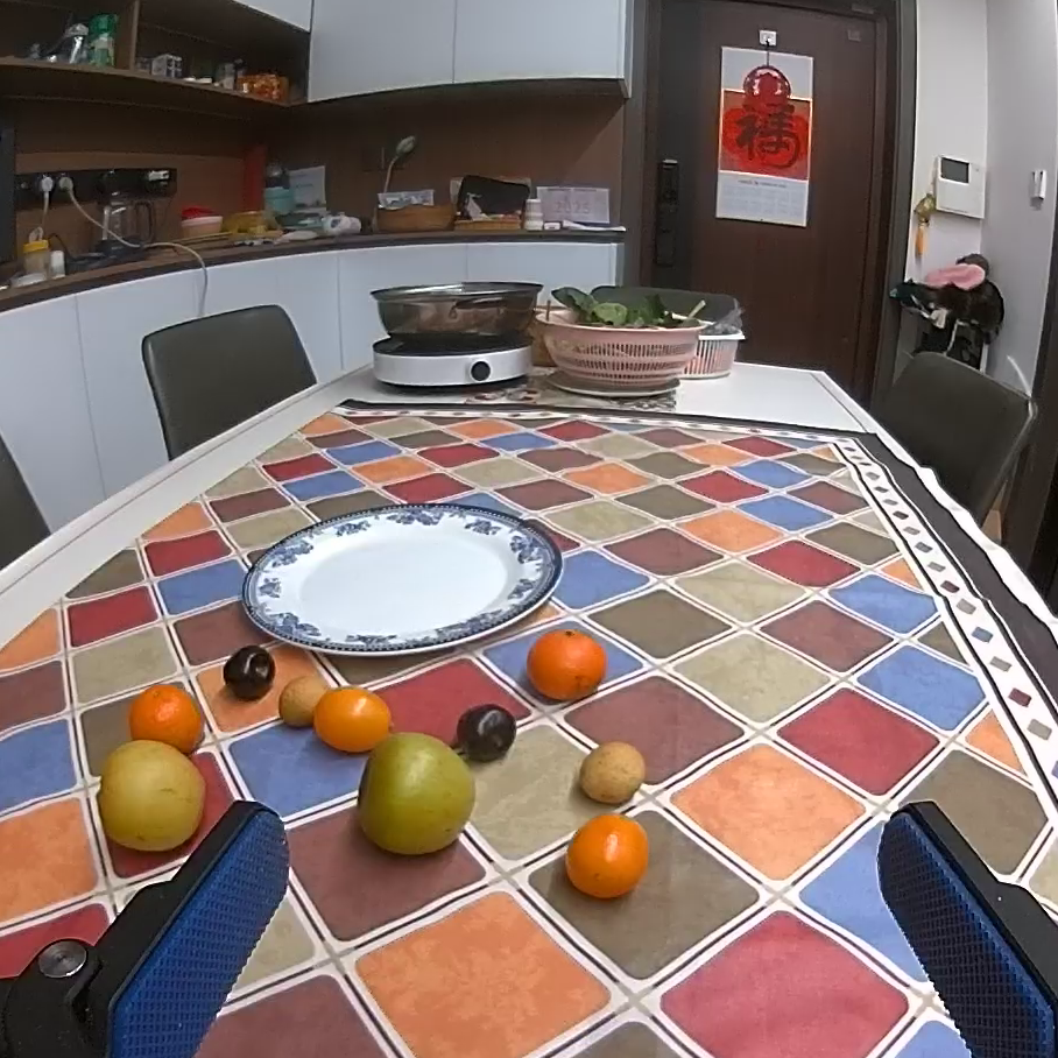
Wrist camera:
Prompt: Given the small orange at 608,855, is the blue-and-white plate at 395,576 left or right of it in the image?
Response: left

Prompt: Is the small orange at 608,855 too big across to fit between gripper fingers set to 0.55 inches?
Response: yes

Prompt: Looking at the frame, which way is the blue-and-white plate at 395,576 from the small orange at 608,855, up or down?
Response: up

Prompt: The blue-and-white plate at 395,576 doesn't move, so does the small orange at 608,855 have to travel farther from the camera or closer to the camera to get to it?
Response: farther

